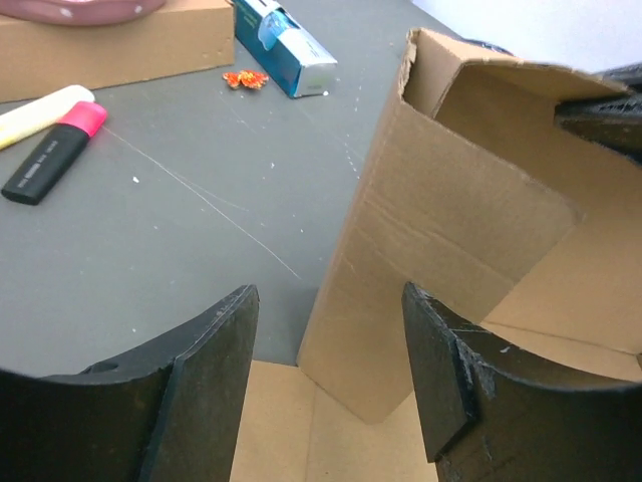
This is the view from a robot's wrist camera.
Measured from the camera, the point at x=210, y=385 is 9.3 cm away.
The camera is separated from the point at x=242, y=227 by 30.2 cm.
Along the camera's viewing axis, the point at x=163, y=188 is 30.7 cm out.
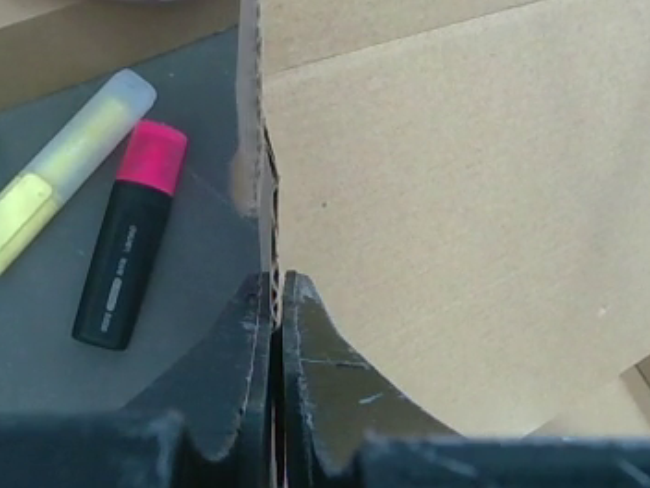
Measured from the camera, the point at x=628, y=139 is 24.7 cm away.
The camera is separated from the point at x=416, y=252 by 20.9 cm.
Along the camera's viewing axis, the point at x=303, y=39 is 15.3 cm out.
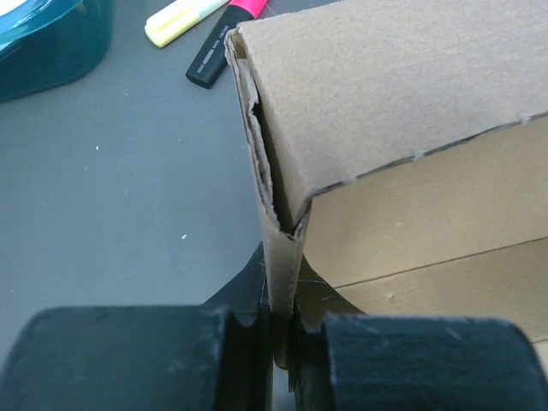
Measured from the camera, the point at x=365, y=116 is 7.9 cm away.
The camera is separated from the point at x=31, y=306 by 23.6 cm.
Along the camera's viewing axis, the point at x=384, y=342 is 3.2 cm out.
